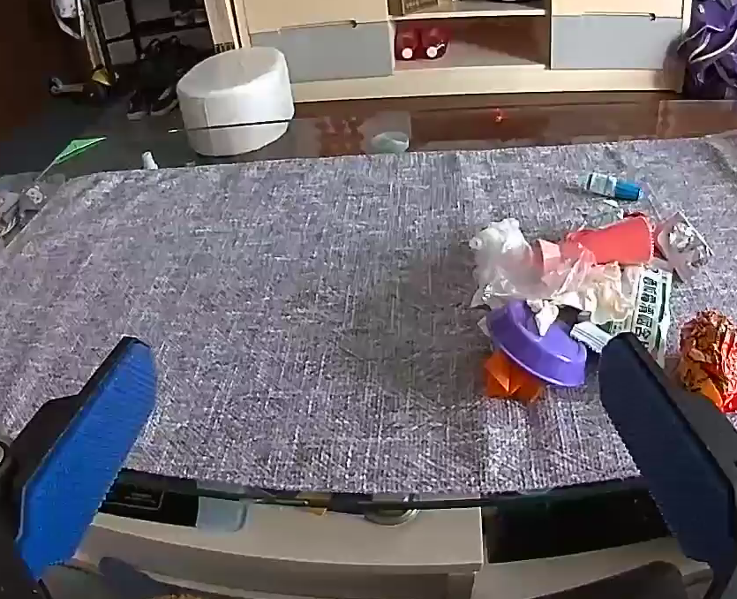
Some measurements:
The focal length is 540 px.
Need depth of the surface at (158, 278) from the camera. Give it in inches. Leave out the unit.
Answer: 18.7
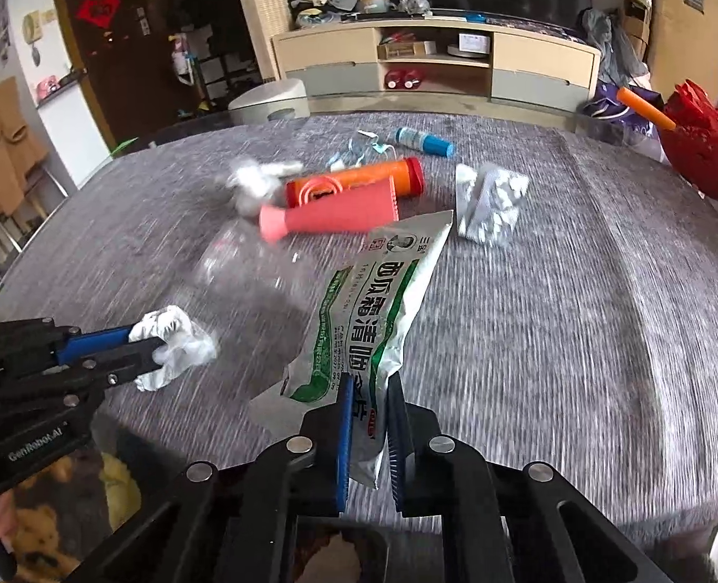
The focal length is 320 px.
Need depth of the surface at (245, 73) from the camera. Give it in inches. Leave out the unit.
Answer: 64.3
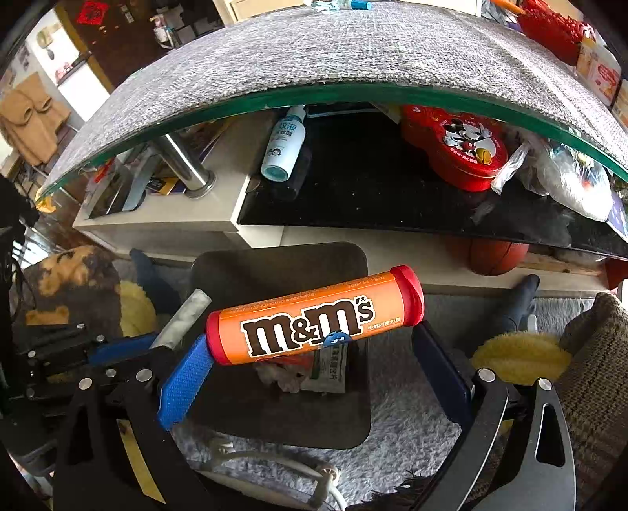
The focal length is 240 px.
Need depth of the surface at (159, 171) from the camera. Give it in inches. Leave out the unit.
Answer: 13.8
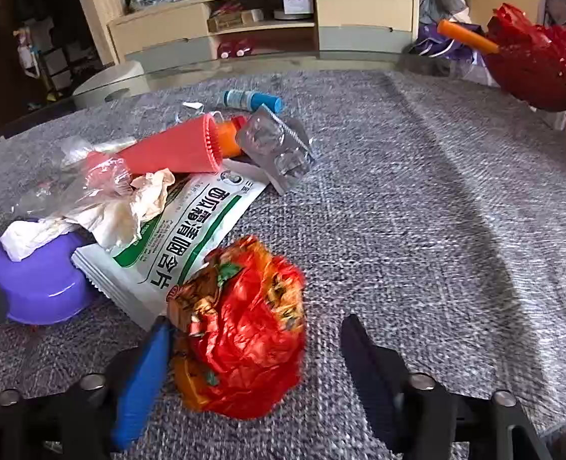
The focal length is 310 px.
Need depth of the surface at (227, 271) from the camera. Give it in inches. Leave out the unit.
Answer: 4.3
